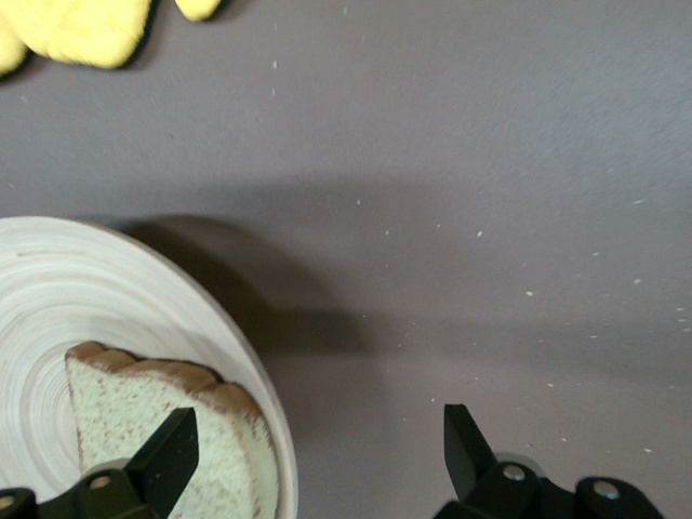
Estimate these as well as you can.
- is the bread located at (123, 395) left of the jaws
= Yes
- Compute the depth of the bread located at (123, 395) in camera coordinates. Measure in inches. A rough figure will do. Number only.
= 9
